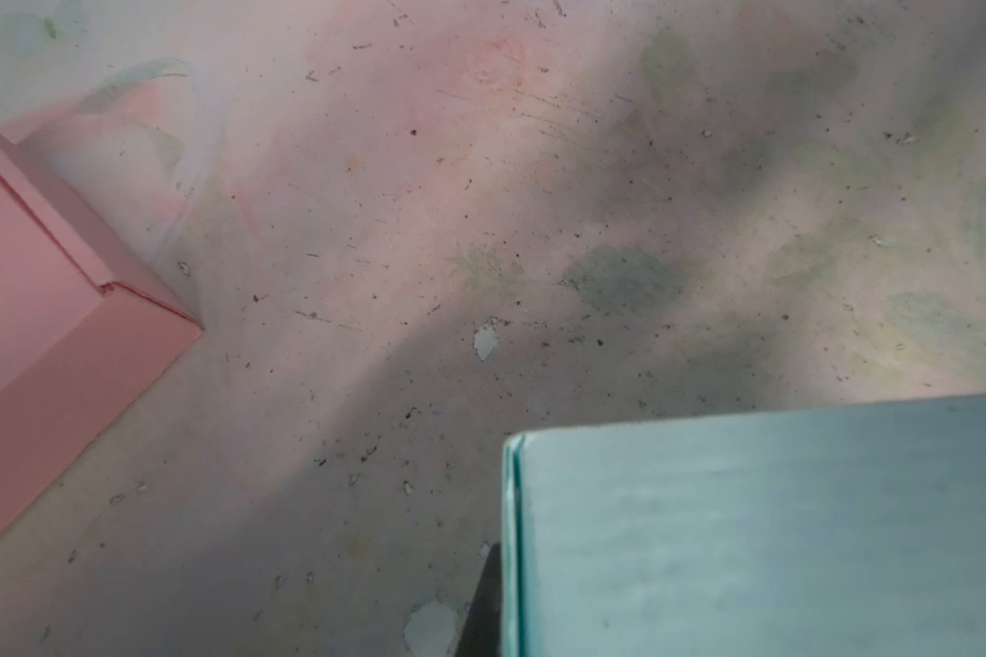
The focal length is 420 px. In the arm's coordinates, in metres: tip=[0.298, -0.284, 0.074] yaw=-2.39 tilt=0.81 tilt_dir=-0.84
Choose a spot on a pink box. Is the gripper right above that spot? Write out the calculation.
Pink box: pixel (65, 325)
Where the gripper would land: (514, 528)
Error right in the image ≈ -0.145 m
Error up in the image ≈ 0.062 m
Image right, in the arm's axes = (cos(yaw), sin(yaw)) = (cos(-2.39), sin(-2.39)) = (-0.731, -0.683)
Image up, in the arm's axes = (-sin(yaw), cos(yaw)) = (0.683, -0.731)
Move = error right × image right + error up × image up = -0.145 × (-0.731, -0.683) + 0.062 × (0.683, -0.731) = (0.148, 0.054) m
New position = tip + move = (0.298, -0.284) + (0.148, 0.054) = (0.446, -0.230) m
Distance to move = √(0.148² + 0.054²) = 0.158 m
Lined up (within 0.02 m)? 0.158 ≥ 0.02, so no
